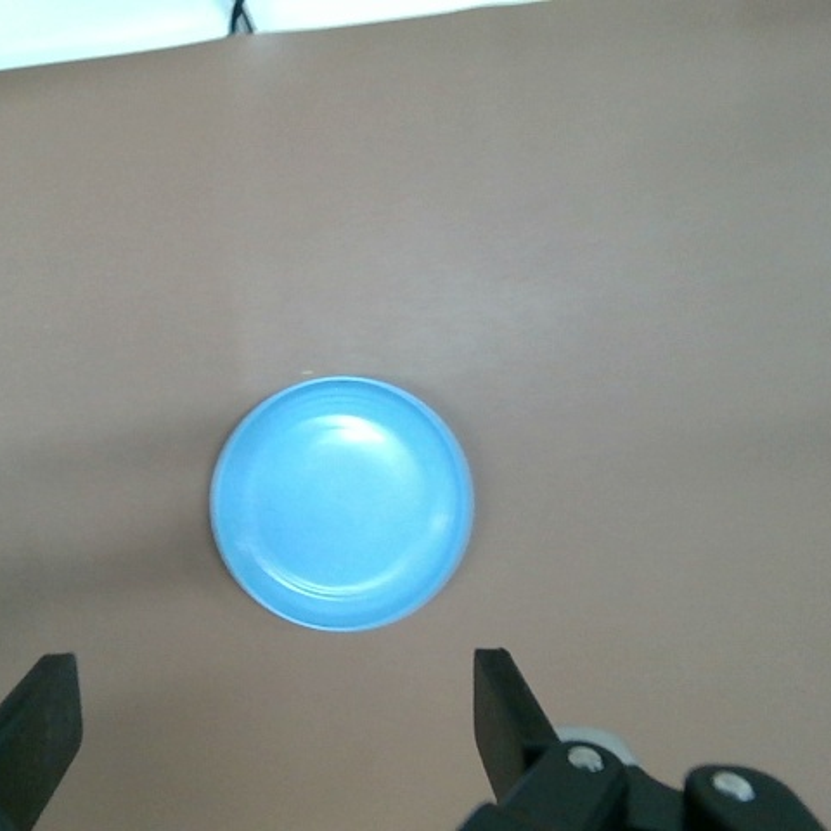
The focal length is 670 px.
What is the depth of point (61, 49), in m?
0.514
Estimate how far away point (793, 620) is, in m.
0.546
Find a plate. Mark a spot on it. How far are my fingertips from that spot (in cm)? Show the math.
Where the fingertips would meet: pixel (276, 662), depth: about 16.4 cm
Plate: pixel (341, 501), depth: about 53.0 cm
Ahead = object depth - fingertip depth = 53.0 - 16.4 = 36.6 cm
Right of the fingertips: about 2.7 cm
Down from the fingertips: about 0.6 cm
Straight-line distance = sqrt(ahead^2 + right^2 + down^2) = sqrt(36.6^2 + 2.7^2 + 0.6^2) = 36.7 cm
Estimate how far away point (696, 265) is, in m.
0.530
